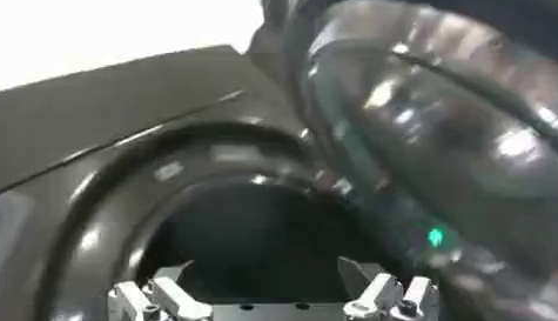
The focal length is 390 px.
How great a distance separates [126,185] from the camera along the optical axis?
1.529 ft

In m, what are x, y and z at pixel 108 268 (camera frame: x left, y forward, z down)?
(0.182, 0.395, 0.115)

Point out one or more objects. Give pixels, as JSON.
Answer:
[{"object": "door", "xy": [463, 147]}]

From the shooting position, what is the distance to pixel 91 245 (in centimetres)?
40.2

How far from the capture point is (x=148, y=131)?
511 millimetres

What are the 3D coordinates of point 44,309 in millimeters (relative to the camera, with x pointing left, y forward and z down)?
(223, 344, 141)

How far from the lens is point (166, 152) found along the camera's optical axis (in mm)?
519

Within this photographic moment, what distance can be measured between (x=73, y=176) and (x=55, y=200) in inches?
1.37

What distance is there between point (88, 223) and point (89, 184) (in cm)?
4.7

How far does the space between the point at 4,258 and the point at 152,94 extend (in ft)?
0.97

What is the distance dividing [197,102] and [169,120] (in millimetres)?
67

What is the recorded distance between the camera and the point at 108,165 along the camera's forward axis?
0.45 metres

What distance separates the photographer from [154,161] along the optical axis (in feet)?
1.66

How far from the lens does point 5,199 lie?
1.247ft

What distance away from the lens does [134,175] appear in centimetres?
47.8
